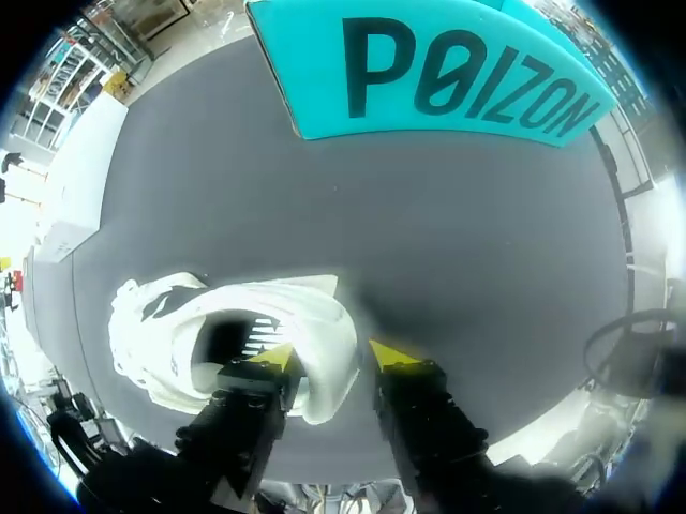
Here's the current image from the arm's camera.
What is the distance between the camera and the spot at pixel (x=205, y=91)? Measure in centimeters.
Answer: 22.8 cm
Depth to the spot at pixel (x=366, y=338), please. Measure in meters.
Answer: 0.189 m
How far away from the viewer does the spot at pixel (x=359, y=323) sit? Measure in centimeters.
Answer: 19.1 cm
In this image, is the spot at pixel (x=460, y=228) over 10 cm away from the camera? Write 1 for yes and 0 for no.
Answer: 1
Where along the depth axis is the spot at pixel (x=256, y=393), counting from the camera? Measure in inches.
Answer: 2.8 in
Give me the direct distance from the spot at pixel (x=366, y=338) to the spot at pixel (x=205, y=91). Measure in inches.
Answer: 15.6 in
